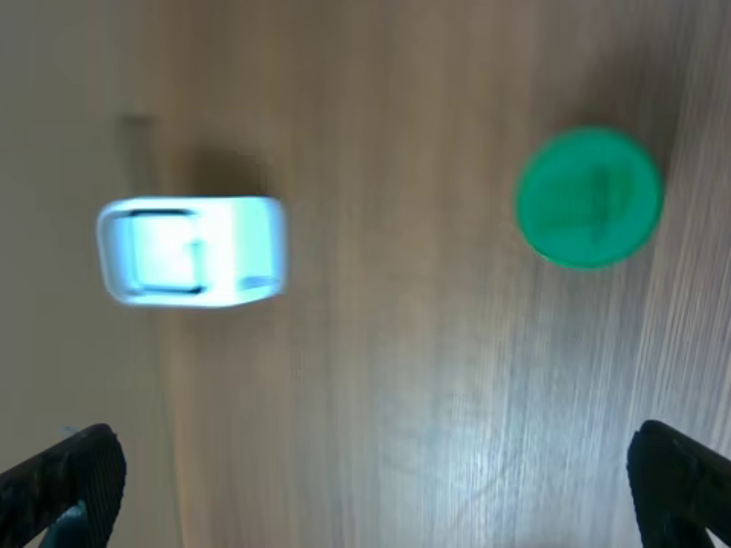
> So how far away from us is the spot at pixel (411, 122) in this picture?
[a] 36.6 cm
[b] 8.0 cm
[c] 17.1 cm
a
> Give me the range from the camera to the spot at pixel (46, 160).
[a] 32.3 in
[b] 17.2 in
b
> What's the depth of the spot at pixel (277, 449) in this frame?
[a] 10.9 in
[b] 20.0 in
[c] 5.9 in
b
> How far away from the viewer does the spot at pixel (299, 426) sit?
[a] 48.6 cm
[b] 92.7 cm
a
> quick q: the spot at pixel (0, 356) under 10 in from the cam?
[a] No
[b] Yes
a
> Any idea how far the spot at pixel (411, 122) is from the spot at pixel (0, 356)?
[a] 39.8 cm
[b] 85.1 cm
a
